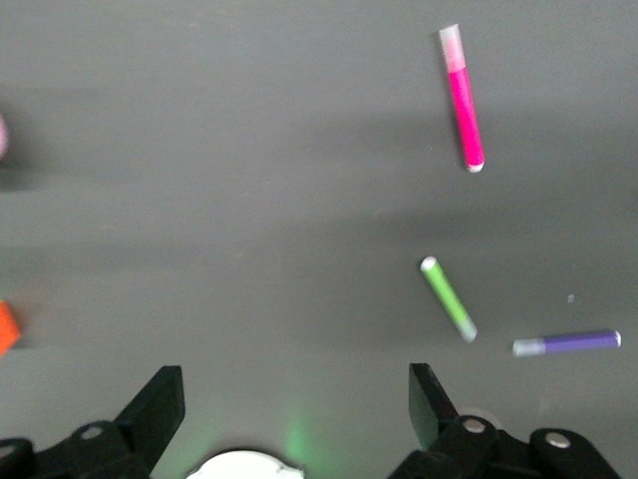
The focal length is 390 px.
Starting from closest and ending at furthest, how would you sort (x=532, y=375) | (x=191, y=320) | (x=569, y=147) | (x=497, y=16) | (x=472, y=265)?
(x=497, y=16) → (x=569, y=147) → (x=472, y=265) → (x=191, y=320) → (x=532, y=375)

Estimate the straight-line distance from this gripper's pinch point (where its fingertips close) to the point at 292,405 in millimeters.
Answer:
425

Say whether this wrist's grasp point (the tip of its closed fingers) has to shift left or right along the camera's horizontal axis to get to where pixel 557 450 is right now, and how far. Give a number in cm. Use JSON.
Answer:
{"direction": "right", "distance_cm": 6.7}

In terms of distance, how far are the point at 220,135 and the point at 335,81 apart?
0.389ft

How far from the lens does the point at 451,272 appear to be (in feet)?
1.461

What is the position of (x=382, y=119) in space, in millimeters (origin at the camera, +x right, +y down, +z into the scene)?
(56, -117, 362)

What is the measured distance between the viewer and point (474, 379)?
0.529 m

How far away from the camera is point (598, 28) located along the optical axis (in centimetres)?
32.7

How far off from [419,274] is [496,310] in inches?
4.57

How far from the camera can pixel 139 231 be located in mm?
416

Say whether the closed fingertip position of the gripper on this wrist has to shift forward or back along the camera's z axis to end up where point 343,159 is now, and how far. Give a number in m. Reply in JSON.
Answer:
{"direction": "forward", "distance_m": 0.216}

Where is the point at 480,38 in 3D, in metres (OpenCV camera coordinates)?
(0.137, -0.177, 0.330)

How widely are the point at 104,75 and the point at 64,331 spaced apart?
325mm

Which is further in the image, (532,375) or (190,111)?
(532,375)

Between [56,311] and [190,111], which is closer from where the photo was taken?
[190,111]

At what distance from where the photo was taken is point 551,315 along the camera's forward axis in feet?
1.565

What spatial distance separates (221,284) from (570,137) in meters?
0.397

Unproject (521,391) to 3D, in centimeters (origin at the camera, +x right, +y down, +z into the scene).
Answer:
(28.3, 20.9, 54.2)

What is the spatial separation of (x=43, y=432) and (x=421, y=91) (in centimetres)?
70.2

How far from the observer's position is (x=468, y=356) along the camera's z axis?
508mm

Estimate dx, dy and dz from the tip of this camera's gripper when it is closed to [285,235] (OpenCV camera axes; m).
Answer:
(-0.029, -0.072, 0.256)

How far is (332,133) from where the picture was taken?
14.48 inches

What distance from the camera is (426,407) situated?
124 mm

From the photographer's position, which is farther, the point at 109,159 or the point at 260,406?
the point at 260,406

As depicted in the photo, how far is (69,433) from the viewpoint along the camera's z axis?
580 mm

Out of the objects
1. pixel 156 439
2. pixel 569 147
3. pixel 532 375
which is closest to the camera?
pixel 156 439

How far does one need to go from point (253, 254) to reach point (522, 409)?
0.455 meters
